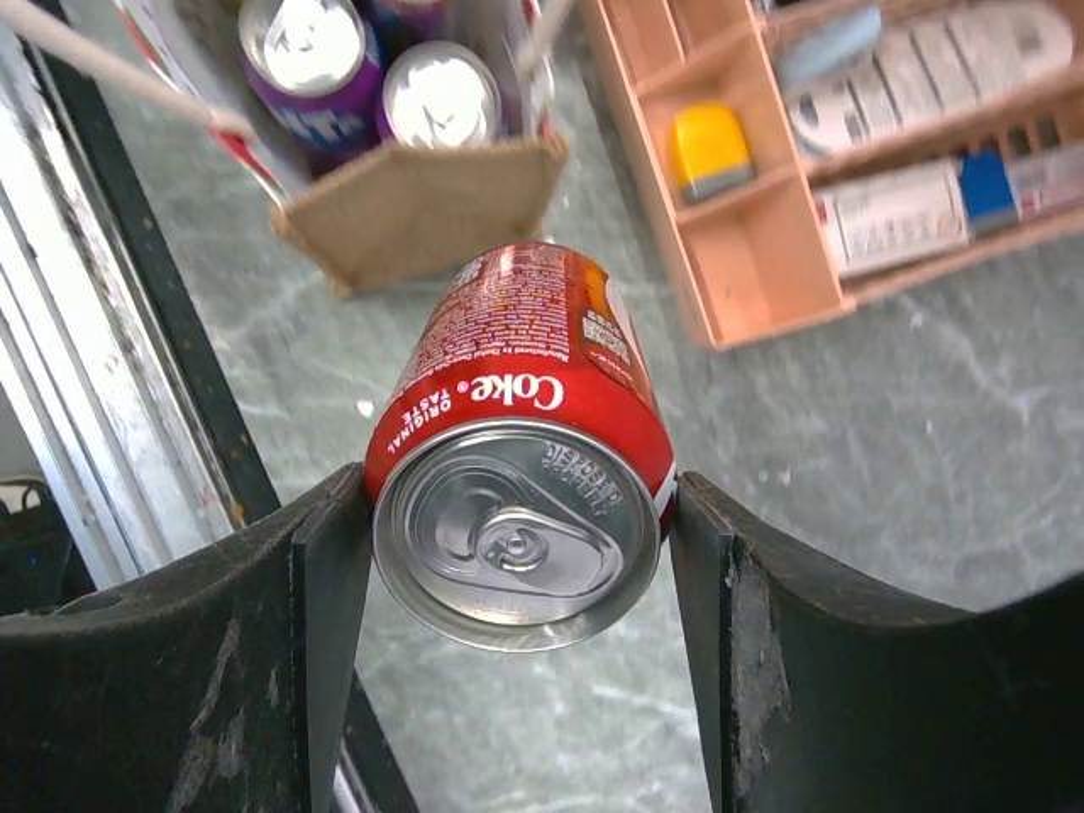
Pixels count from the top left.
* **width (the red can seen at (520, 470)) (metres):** 0.059
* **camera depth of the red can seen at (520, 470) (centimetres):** 11.9
